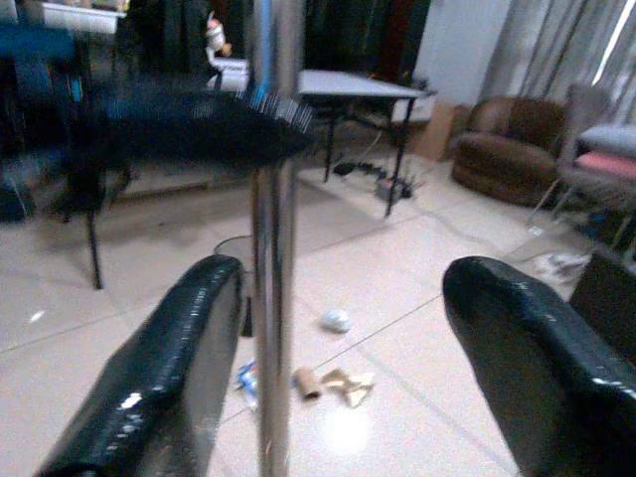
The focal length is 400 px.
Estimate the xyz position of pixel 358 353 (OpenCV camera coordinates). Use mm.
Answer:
(119, 348, 1179)

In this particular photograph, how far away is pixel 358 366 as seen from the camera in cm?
113.8

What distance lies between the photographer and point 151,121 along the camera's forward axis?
13.2 centimetres

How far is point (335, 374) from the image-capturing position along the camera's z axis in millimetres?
1100

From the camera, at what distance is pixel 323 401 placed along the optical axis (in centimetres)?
102.8

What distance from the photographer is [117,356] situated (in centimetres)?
6.2

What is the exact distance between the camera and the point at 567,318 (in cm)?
6.6

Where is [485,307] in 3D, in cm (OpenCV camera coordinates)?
(3.4, 1.5, 8.2)

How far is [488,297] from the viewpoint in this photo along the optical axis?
82 millimetres

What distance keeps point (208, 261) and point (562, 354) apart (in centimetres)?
7.3

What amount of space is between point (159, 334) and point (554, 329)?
0.207 feet

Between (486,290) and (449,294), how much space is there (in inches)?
0.87

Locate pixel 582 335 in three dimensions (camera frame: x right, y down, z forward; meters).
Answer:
(0.041, 0.016, 0.063)

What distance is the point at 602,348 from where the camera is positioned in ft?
0.20

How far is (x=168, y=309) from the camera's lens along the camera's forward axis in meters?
0.07

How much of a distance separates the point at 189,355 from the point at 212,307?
0.042 feet
